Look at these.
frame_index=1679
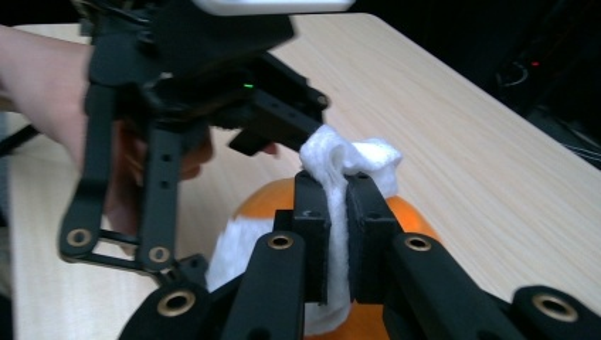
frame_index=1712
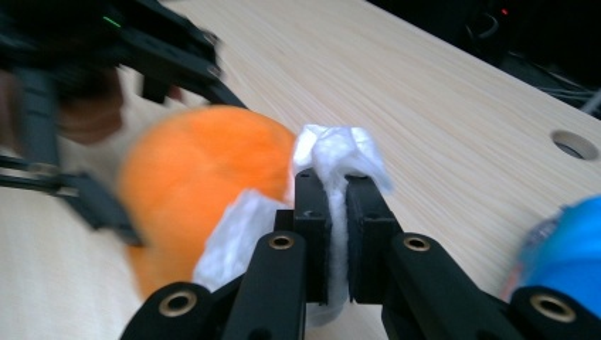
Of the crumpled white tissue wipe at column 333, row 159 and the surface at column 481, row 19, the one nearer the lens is the crumpled white tissue wipe at column 333, row 159.
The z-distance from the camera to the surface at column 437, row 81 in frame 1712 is 41 centimeters.
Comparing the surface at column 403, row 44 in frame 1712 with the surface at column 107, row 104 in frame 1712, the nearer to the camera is the surface at column 107, row 104 in frame 1712.
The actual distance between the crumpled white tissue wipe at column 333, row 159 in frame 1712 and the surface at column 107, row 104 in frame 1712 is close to 15 centimeters.
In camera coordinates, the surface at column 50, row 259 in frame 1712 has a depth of 20 centimeters.
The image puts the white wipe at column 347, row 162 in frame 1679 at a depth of 9 centimeters.
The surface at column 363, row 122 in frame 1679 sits 37 centimeters from the camera.
